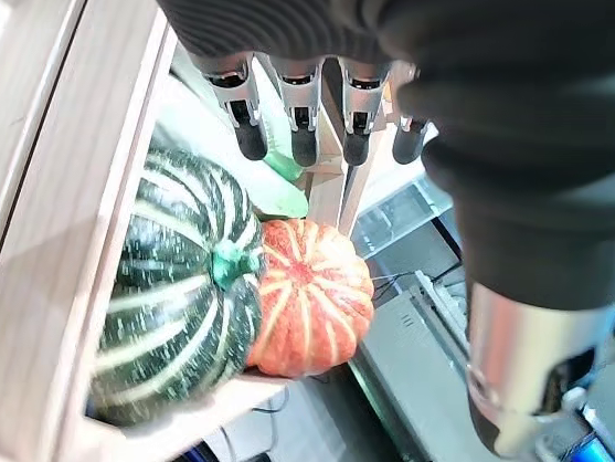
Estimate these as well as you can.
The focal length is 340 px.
Pixel 27,345 or pixel 295,101: which one is nearer the camera?
Pixel 295,101

how far away is pixel 175,291 from the camera in this shot
About 23.7 centimeters

Next, the distance between pixel 88,455 and pixel 27,345.
About 6.1 centimeters

the depth at pixel 56,139?
About 20.6 centimeters

Between pixel 368,133 and pixel 178,240, how far is it?
About 15.2 centimeters

delta depth pixel 178,240 vs pixel 368,133?
About 8.6 centimeters

